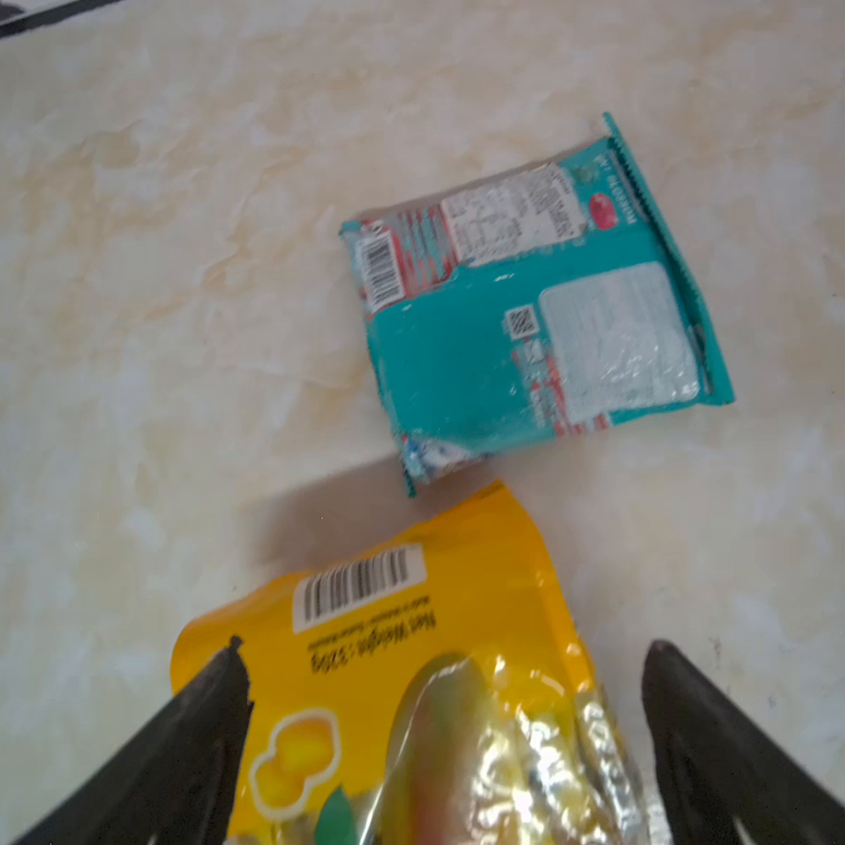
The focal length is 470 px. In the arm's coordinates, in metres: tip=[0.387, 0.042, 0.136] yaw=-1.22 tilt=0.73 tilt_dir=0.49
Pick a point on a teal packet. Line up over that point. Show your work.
Teal packet: pixel (525, 314)
Where the gripper would land: (459, 620)
Offset right in the picture ≈ 0.027 m
Offset up in the picture ≈ 0.112 m
Picture right, in the arm's axes = (cos(yaw), sin(yaw)) = (cos(-1.22), sin(-1.22)) = (0.344, -0.939)
Picture up, in the arm's axes = (-sin(yaw), cos(yaw)) = (0.939, 0.344)
Move = offset right × picture right + offset up × picture up = 0.027 × (0.344, -0.939) + 0.112 × (0.939, 0.344) = (0.114, 0.013) m
Target = tip + move = (0.387, 0.042) + (0.114, 0.013) = (0.501, 0.055) m
Distance to move = √(0.114² + 0.013²) = 0.115 m
Lined up to begin with (within 0.02 m)? 0.115 ≥ 0.02, so no
